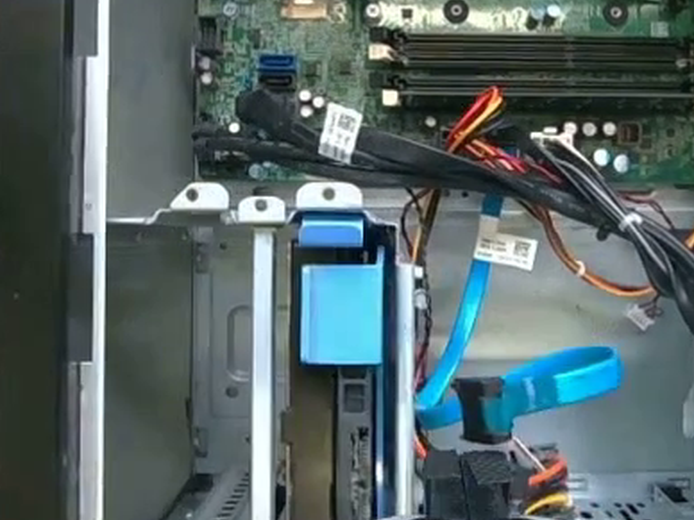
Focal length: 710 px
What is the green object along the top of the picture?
A computer circuit board
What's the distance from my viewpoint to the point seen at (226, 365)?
0.350 meters
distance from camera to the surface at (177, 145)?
0.307 meters
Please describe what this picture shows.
The picture shows the inside of an open computer case, with a green circuit board at the top, bundled cables across the middle and right, and a metal bay with blue parts near the centre.
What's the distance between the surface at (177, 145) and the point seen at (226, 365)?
0.109 meters
